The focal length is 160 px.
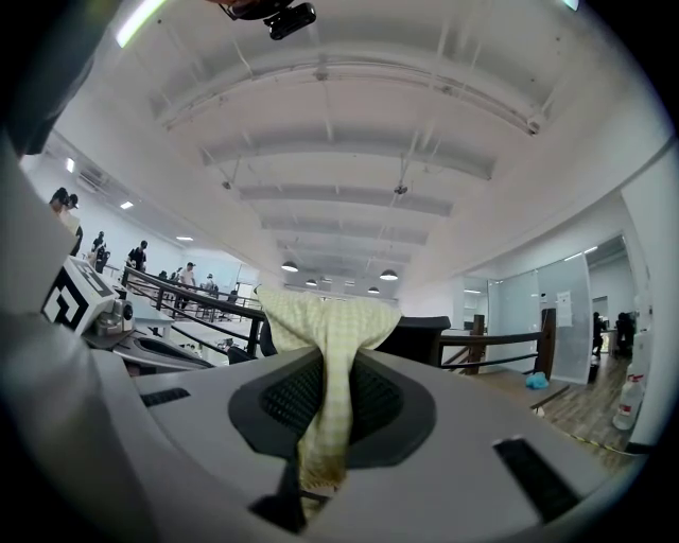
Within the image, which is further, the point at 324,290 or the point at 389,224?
the point at 324,290

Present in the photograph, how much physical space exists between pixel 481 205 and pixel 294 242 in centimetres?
542.4

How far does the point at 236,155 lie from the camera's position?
247.8 centimetres

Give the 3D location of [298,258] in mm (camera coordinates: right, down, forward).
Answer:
(-1706, -450, 6406)

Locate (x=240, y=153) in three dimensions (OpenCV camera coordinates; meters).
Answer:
(-1.980, -2.299, 2.447)

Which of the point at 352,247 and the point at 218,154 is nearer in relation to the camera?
the point at 218,154

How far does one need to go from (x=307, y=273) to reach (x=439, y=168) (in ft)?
19.433

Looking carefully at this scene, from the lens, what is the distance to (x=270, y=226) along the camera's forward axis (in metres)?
5.011

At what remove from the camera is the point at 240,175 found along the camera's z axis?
120.38 inches

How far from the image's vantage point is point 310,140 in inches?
89.80

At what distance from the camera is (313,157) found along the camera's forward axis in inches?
103.96

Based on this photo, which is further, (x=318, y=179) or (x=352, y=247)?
(x=352, y=247)

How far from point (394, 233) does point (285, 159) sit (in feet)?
10.972

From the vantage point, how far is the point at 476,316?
8.037ft

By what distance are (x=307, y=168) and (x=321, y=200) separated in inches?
36.64

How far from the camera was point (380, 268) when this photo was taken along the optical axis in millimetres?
6274

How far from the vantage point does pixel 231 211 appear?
12.969 feet

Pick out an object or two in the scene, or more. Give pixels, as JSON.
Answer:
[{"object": "chair", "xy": [424, 338]}, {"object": "cloth", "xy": [329, 330]}]
